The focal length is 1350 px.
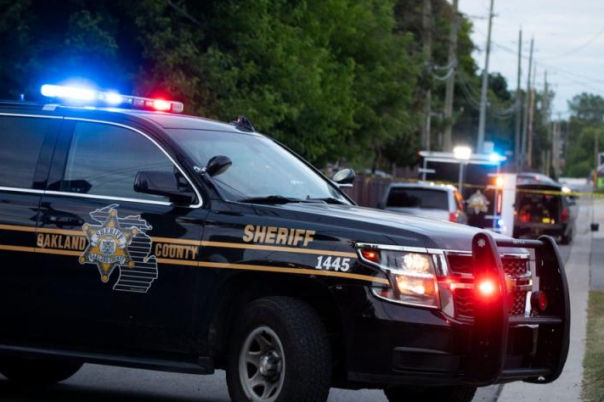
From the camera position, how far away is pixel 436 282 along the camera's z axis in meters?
7.85

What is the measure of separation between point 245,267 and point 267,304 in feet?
0.88

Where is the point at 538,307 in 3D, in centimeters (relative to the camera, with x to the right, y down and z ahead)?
(151, 68, 855)

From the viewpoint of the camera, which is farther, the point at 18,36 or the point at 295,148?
the point at 295,148

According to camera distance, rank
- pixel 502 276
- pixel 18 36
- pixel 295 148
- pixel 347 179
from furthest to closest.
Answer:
pixel 295 148 > pixel 18 36 > pixel 347 179 > pixel 502 276

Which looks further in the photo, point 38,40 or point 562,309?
point 38,40

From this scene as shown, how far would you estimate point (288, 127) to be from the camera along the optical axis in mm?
32825

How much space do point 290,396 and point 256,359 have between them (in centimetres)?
38

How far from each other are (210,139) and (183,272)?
44.6 inches

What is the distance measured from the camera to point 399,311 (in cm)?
783

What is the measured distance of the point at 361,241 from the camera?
7956 millimetres

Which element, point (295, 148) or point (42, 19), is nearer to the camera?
point (42, 19)

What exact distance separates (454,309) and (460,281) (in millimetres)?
166

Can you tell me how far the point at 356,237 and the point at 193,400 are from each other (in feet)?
8.30

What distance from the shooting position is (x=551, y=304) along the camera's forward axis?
8.58 metres

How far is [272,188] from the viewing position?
29.3 ft

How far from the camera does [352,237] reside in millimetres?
7981

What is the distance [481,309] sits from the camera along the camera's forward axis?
785cm

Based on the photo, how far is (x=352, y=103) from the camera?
38.4 meters

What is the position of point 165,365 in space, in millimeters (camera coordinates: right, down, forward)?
(-857, 1036, 8464)

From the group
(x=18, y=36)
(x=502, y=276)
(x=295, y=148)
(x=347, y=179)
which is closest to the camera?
(x=502, y=276)

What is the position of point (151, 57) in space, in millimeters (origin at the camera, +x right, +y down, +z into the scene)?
(-2908, -2786, 26204)

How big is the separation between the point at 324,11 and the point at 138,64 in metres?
10.0
